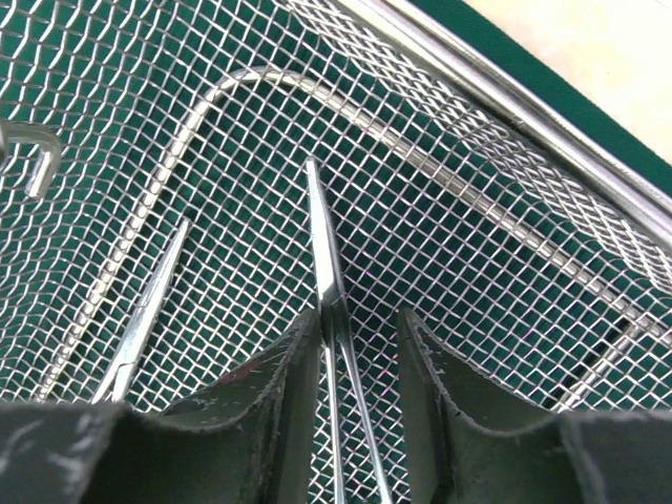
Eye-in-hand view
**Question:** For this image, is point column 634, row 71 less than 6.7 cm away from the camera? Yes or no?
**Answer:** no

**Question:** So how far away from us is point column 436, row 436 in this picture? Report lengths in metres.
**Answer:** 0.061 m

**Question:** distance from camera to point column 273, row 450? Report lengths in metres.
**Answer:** 0.066 m

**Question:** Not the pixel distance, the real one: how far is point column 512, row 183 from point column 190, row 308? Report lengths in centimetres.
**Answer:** 11.8 cm

